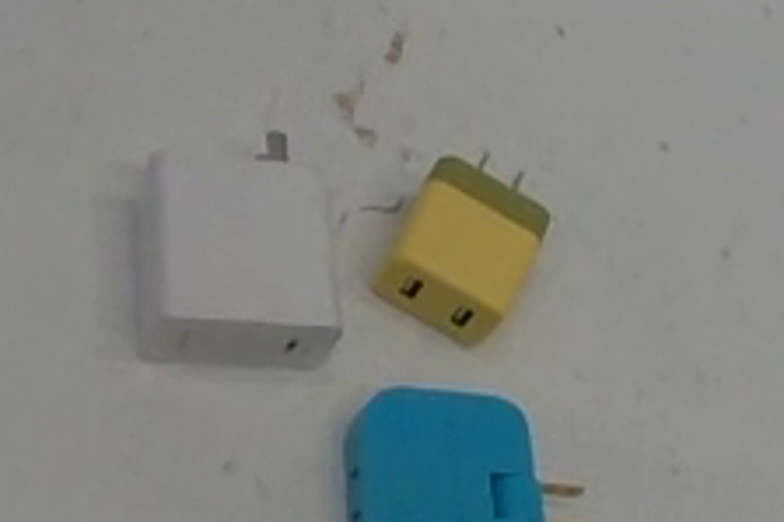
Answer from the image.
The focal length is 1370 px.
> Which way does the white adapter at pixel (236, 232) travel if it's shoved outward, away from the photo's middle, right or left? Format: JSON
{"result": "left"}
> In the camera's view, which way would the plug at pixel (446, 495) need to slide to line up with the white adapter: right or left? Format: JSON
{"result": "left"}
